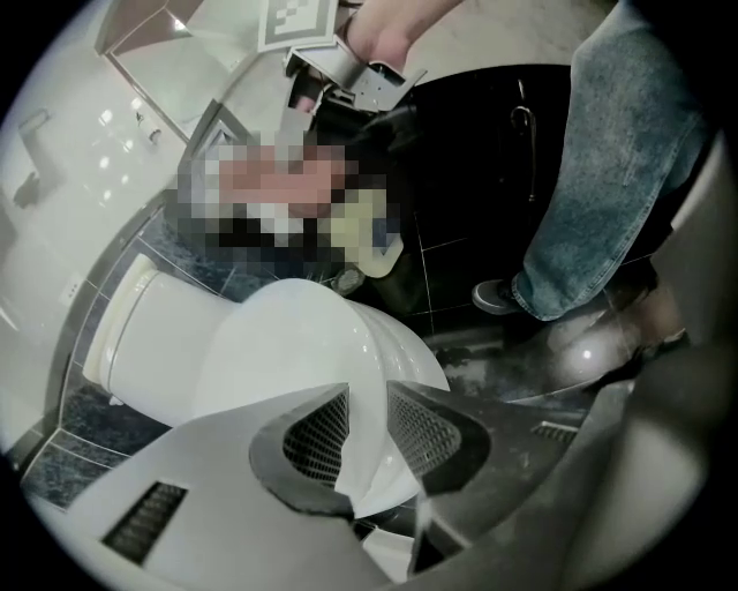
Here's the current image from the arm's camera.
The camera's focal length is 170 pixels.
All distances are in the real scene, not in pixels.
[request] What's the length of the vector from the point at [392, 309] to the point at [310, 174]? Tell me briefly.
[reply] ~600 mm
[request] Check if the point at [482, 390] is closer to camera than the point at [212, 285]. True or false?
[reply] True.
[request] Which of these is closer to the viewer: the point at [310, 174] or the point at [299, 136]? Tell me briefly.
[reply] It looks like the point at [299, 136] is nearer.
